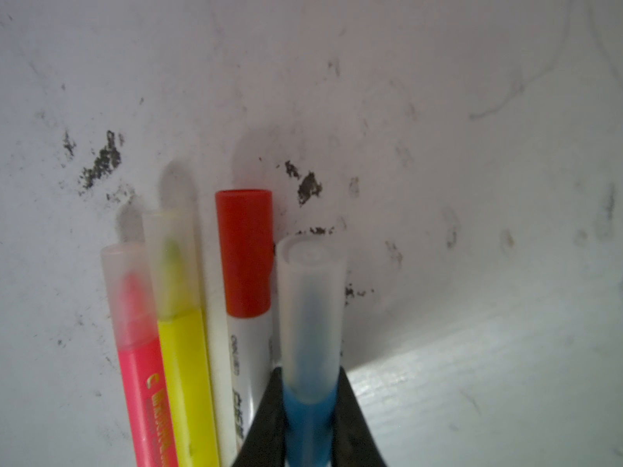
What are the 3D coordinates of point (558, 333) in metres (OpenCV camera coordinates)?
(0.079, 0.030, 0.085)

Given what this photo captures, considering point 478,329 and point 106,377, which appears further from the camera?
point 106,377

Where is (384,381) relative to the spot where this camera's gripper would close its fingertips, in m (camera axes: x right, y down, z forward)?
(0.028, 0.002, 0.003)

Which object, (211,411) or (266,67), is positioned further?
(211,411)

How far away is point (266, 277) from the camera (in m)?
0.087

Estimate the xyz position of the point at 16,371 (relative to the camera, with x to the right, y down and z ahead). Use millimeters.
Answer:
(-150, 66, 131)

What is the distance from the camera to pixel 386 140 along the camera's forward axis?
81 mm

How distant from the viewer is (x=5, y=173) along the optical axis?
0.351ft

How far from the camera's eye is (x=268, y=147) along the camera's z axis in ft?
0.287

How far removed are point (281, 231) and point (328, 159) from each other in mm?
28

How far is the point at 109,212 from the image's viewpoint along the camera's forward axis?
0.103 metres

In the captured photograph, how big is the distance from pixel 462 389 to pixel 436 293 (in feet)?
0.117

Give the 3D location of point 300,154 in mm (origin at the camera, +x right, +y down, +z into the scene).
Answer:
(-4, -24, 86)

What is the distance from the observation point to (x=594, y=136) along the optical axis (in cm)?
7.3

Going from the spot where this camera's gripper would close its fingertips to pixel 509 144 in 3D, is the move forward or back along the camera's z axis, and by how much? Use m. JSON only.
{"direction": "back", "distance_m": 0.019}

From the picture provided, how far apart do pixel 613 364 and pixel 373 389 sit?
0.076 metres

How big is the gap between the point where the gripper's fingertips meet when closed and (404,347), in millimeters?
36

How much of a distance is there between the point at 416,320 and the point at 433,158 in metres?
0.051

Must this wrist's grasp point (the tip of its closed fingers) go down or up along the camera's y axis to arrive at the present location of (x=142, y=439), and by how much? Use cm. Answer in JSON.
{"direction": "down", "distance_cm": 2.9}

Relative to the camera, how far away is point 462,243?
0.276ft

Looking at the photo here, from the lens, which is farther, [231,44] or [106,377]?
[106,377]

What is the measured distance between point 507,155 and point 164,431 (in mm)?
159

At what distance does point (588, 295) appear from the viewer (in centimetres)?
8.2

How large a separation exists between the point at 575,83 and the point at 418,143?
0.135 feet

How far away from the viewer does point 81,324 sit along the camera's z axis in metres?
0.118
